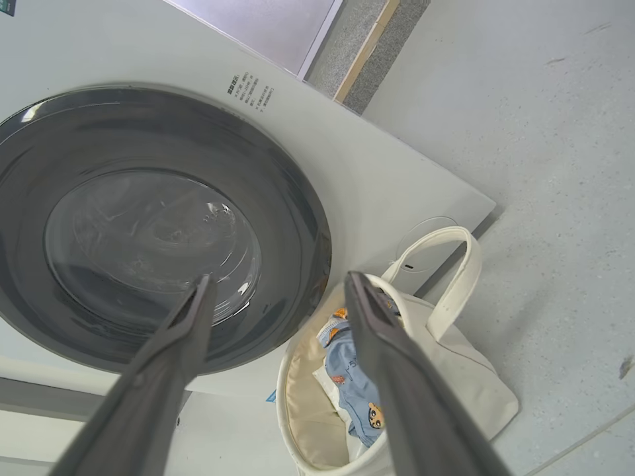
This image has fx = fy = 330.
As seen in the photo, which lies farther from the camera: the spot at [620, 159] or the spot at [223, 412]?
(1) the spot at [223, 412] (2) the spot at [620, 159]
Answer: 1
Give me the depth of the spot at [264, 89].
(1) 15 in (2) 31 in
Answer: 1
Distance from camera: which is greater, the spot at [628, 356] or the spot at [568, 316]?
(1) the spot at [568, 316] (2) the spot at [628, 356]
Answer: 1
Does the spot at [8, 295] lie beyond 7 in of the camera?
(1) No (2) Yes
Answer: 2
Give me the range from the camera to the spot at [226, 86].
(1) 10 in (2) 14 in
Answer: 2
